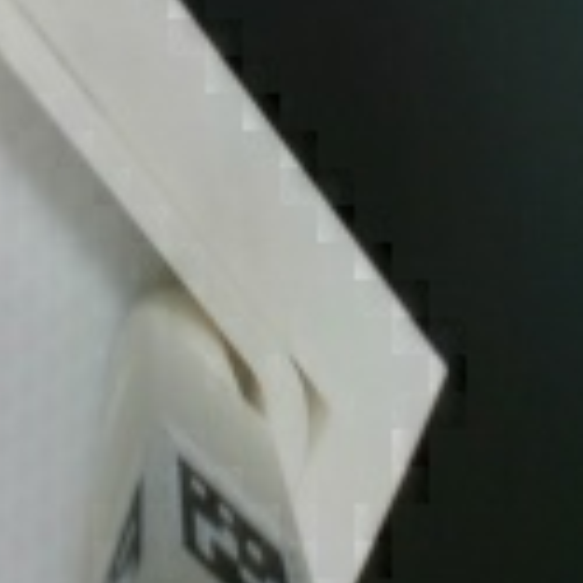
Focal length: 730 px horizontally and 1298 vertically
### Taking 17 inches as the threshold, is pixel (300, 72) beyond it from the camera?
No.

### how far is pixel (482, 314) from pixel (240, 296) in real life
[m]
That's roughly 0.077 metres.

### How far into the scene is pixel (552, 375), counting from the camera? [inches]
The depth is 8.5 inches.

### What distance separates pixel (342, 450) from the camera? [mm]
175 millimetres or so.

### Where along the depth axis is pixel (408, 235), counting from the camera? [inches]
7.9 inches, roughly.

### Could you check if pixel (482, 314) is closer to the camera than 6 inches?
No.

